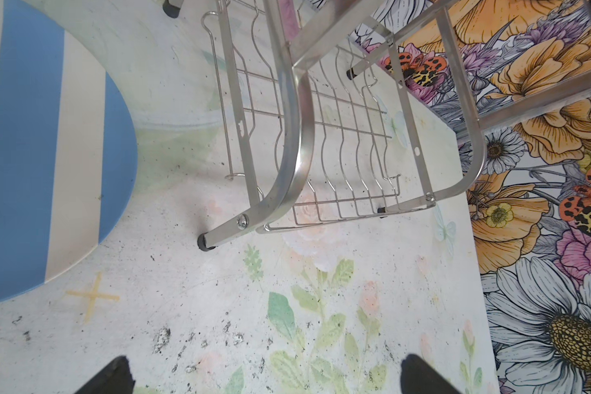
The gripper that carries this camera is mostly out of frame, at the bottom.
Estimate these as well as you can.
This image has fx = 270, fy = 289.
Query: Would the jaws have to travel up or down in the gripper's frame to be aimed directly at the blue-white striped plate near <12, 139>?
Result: up
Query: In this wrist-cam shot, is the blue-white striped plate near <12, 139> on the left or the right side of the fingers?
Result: left
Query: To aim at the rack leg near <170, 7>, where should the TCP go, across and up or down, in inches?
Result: 4 to the left / 6 up
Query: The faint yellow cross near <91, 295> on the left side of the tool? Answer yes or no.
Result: Yes.
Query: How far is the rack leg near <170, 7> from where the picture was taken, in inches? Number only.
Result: 11
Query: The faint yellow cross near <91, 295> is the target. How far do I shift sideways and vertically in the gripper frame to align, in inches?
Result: 5 to the left / 2 down
